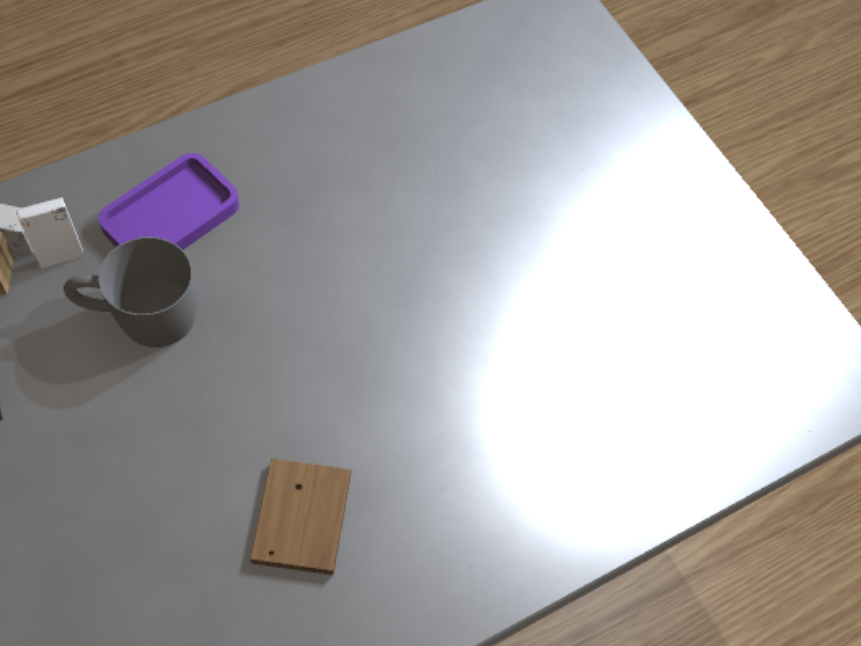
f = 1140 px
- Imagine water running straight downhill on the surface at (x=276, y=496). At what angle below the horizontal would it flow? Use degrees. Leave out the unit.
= 0
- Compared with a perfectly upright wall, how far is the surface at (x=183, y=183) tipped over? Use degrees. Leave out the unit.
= 89
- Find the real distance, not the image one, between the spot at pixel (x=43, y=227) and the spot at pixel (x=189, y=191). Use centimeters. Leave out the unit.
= 14
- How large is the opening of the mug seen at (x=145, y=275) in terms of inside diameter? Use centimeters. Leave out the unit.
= 7
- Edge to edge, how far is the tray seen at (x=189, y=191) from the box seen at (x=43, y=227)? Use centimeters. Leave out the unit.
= 2
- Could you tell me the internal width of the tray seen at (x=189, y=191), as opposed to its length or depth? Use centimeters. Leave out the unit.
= 6
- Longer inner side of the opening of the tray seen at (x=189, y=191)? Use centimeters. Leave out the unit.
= 10
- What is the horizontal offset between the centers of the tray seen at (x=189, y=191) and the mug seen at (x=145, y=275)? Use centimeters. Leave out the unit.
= 10
